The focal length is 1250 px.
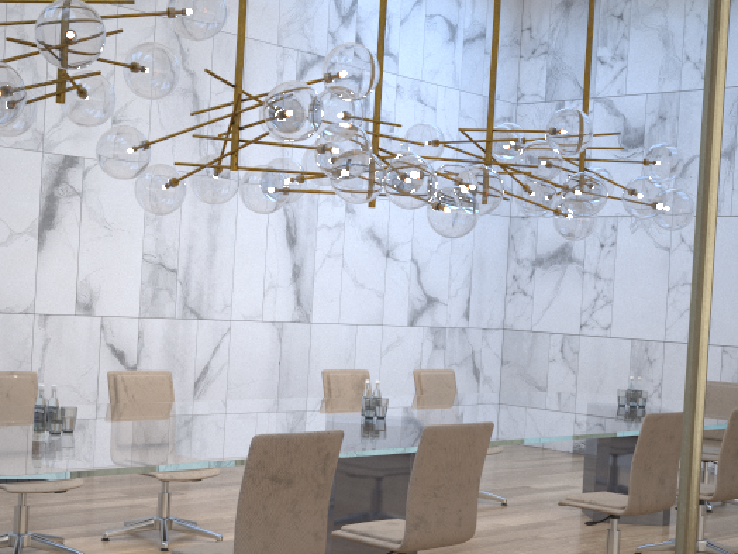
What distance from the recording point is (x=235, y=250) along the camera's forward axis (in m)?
11.1

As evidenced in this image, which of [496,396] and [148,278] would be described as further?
[148,278]

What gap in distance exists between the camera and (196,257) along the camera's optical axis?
1073 centimetres

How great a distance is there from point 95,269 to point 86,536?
3.06 metres

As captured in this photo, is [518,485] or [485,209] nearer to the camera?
[485,209]

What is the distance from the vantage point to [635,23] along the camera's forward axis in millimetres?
13019

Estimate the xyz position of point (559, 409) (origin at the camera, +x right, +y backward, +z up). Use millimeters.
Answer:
(1310, -8611, -912)

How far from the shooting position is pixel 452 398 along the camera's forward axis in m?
9.04

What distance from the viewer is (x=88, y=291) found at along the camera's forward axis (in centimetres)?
993

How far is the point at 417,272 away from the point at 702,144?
451 inches

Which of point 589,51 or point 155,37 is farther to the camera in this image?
point 155,37

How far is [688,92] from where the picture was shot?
1257cm

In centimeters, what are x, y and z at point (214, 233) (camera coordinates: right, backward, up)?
(-135, -1087, 38)

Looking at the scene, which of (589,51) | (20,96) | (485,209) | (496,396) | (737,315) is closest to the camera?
(20,96)

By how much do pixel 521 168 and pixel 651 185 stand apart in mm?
833

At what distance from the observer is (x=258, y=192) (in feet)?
23.0

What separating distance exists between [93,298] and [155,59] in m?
4.22

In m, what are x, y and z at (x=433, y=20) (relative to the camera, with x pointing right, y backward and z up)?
(0.65, -12.91, 2.62)

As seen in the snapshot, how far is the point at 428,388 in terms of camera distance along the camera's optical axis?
968cm

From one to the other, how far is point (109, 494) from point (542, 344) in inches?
238

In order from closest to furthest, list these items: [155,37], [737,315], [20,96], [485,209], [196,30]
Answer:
[20,96], [196,30], [485,209], [155,37], [737,315]

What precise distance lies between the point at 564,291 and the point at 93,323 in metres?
5.53

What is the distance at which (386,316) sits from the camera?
12.5 meters
